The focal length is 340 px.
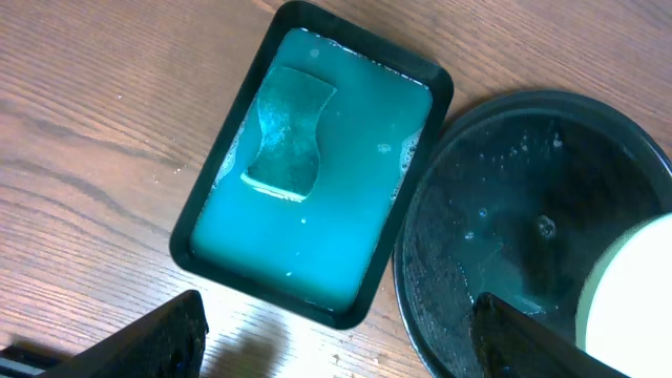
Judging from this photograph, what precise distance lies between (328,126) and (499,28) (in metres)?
0.238

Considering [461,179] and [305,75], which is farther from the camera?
[461,179]

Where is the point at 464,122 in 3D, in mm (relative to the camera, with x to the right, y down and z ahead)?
(138, -73, 371)

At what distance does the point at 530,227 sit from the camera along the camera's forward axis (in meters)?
0.379

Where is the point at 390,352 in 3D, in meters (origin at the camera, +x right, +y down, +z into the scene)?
(0.054, 0.171, 0.356)

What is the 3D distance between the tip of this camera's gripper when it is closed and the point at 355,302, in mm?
256

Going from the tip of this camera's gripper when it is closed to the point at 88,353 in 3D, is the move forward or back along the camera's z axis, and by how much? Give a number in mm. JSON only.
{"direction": "back", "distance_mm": 35}

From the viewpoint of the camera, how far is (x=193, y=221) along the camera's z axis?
321mm

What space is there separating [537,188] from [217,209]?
0.346 meters

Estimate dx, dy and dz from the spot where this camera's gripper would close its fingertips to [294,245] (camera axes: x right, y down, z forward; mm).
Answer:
(-43, 22, 245)

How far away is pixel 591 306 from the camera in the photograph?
9.34 inches

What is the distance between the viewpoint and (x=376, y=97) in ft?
1.184

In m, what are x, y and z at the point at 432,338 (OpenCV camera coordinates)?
(0.099, 0.157, 0.358)

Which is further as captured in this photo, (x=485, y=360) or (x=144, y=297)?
(x=144, y=297)

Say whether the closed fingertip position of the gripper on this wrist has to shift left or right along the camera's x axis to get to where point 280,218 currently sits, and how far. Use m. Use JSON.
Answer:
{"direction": "left", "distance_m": 0.056}

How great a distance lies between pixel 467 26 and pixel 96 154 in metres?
0.418

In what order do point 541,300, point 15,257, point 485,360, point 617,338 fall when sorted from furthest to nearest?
point 541,300
point 15,257
point 617,338
point 485,360

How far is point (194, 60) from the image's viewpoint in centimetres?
34.4

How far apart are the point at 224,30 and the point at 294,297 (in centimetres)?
28.1

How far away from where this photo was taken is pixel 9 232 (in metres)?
0.313

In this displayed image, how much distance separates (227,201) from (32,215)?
0.180 meters

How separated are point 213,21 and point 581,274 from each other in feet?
1.598

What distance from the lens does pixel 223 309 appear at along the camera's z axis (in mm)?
335

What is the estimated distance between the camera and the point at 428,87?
14.46 inches

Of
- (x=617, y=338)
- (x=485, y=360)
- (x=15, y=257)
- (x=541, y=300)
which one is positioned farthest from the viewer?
(x=541, y=300)

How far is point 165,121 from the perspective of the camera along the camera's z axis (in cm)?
33.7

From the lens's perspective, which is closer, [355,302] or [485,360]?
[485,360]
